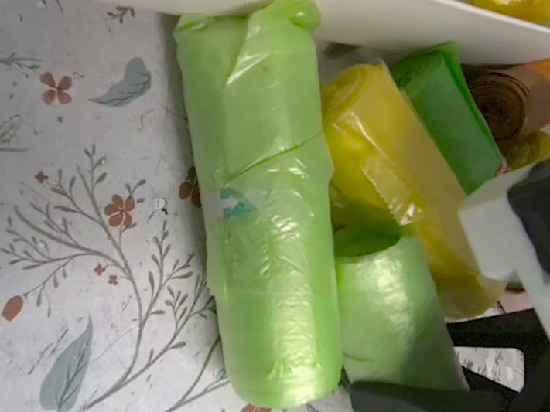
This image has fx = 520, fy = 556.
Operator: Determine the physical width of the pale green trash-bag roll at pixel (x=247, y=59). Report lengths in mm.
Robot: 49 millimetres.
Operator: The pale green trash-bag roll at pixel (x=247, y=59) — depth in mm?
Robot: 198 millimetres.
